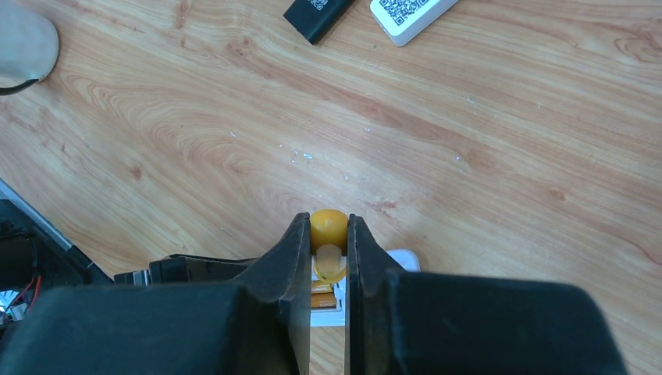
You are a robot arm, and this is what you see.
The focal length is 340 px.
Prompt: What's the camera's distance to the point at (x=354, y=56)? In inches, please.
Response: Around 10.4in.

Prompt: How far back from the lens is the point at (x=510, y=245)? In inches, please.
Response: Around 8.5in.

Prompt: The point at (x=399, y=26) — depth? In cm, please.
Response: Around 23.2cm.

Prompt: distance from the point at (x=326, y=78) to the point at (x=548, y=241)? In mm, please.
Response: Around 196mm.

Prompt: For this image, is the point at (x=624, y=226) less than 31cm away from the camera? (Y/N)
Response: Y.

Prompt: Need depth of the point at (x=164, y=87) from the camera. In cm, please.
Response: Around 34.2cm.

